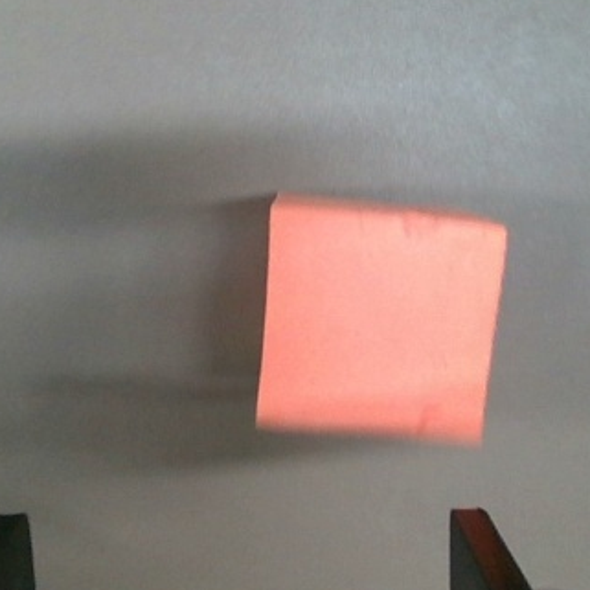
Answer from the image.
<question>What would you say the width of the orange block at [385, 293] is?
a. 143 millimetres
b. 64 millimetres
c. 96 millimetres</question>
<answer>b</answer>
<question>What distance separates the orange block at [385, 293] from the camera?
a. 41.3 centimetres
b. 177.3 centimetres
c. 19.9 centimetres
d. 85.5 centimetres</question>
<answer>c</answer>
